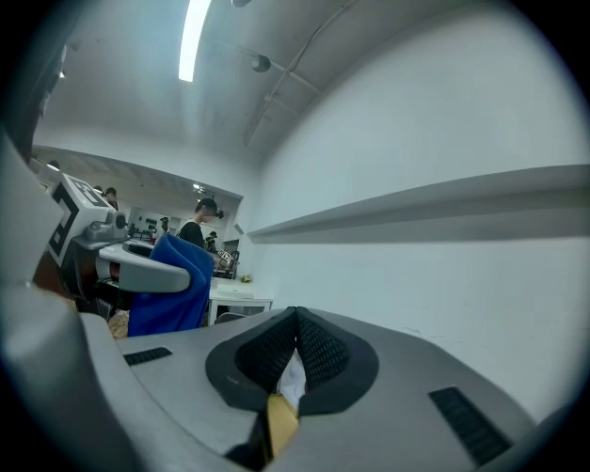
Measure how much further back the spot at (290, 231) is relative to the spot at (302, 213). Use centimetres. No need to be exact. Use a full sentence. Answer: The spot at (290, 231) sits deeper in the scene than the spot at (302, 213), by 41 centimeters.
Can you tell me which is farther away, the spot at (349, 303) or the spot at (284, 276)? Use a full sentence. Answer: For the spot at (349, 303) versus the spot at (284, 276), the deeper object is the spot at (284, 276).
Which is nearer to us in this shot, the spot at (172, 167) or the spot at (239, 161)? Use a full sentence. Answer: In the depth comparison of the spot at (172, 167) and the spot at (239, 161), the closer one is the spot at (172, 167).
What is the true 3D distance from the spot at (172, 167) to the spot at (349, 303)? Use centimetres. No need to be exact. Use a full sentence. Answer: The segment joining the spot at (172, 167) and the spot at (349, 303) has a length of 283 centimeters.
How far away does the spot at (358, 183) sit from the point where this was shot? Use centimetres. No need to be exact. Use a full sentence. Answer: The spot at (358, 183) sits 61 centimeters from the camera.
